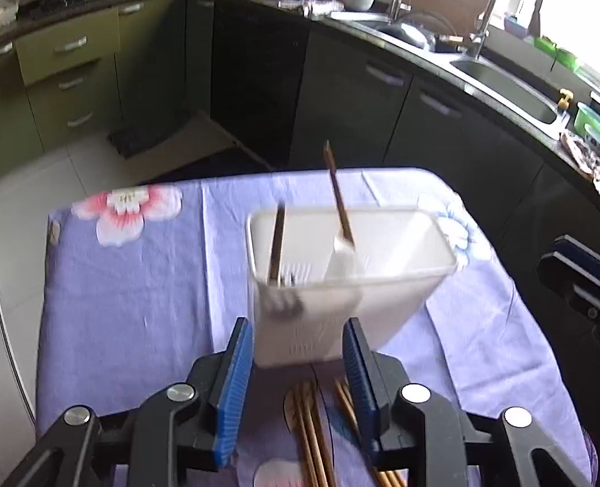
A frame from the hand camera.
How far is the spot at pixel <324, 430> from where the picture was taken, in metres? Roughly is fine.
0.28 m

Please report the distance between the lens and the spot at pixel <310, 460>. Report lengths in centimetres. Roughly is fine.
26 cm

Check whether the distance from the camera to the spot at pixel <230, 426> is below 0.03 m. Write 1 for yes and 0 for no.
0

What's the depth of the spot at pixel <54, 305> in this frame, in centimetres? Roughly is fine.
31 cm

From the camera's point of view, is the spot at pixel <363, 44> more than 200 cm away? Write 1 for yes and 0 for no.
0

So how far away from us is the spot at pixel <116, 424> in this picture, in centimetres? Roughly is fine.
7 cm

